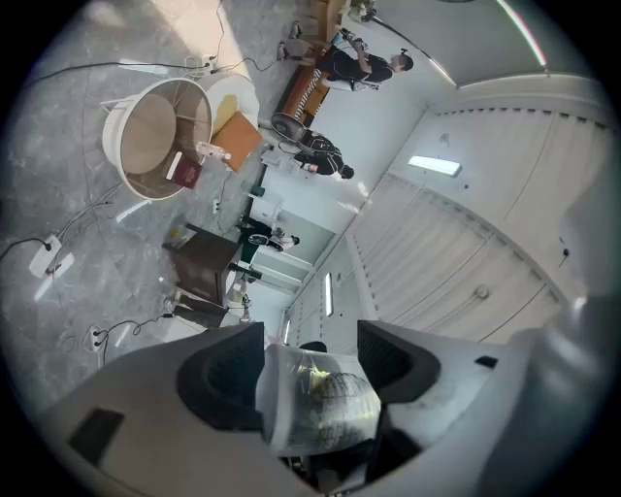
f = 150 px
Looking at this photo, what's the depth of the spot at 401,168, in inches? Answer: ~110.9 in
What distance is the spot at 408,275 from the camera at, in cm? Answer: ~188.4 cm
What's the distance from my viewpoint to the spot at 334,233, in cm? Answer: ~440.7 cm
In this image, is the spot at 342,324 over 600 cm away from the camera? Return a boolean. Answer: False
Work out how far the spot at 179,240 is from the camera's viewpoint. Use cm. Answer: ~124.5 cm
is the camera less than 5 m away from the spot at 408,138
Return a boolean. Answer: True
